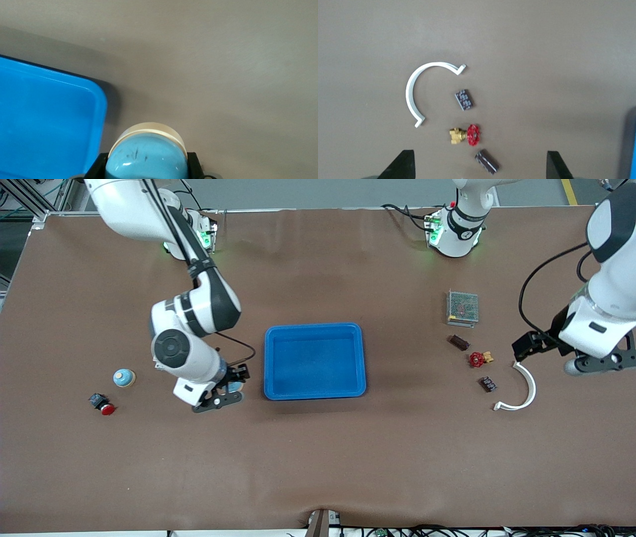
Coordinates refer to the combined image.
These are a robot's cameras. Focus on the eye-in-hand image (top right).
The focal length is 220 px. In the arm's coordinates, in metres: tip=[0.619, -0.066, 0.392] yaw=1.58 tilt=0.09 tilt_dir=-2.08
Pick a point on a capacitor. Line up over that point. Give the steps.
Capacitor: at (488, 162)
Going straight down, the gripper lands at: (503, 96)
Gap right in the image ≈ -0.039 m
Gap up in the image ≈ -0.163 m
Image right, in the arm's axes = (cos(yaw), sin(yaw)) = (cos(1.58), sin(1.58)) = (-0.009, 1.000)
Image up, in the arm's axes = (-sin(yaw), cos(yaw)) = (-1.000, -0.009)
Move = gap right · image right + gap up · image up = -0.039 · (-0.009, 1.000) + (-0.163) · (-1.000, -0.009) = (0.163, -0.038) m
Target = tip + move = (0.619, -0.066) + (0.163, -0.038) = (0.782, -0.104) m
Length of the move = √(0.163² + (-0.038)²) = 0.167 m
Lined up before the move (within 0.02 m)? 0.167 ≥ 0.02, so no
